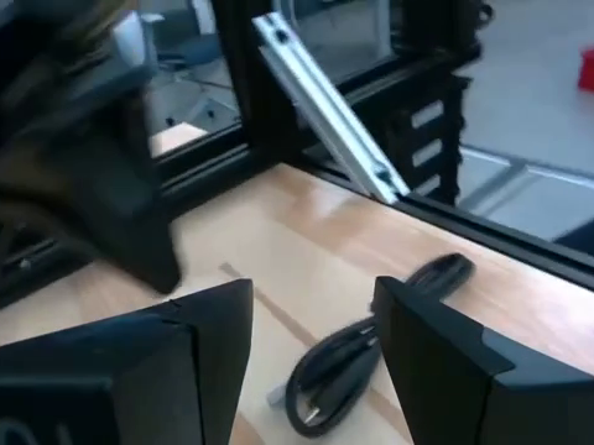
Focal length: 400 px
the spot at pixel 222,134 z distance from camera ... 332 millimeters
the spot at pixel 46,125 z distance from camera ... 105 millimeters
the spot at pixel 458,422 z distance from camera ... 67 millimeters
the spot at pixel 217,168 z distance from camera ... 292 millimeters
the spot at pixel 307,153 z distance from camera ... 313 millimeters
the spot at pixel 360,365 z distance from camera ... 148 millimeters
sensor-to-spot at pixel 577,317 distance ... 163 millimeters
